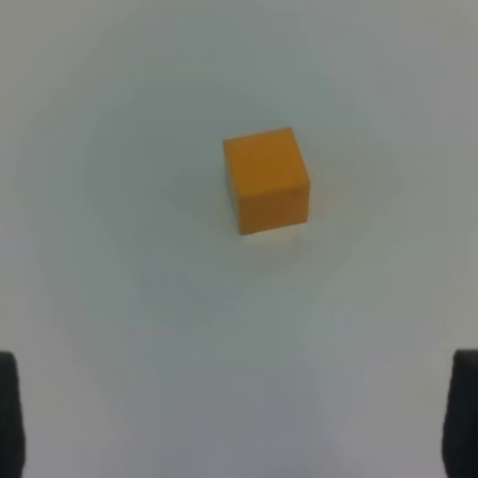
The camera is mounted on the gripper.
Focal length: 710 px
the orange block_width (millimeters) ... 40
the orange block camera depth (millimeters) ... 371
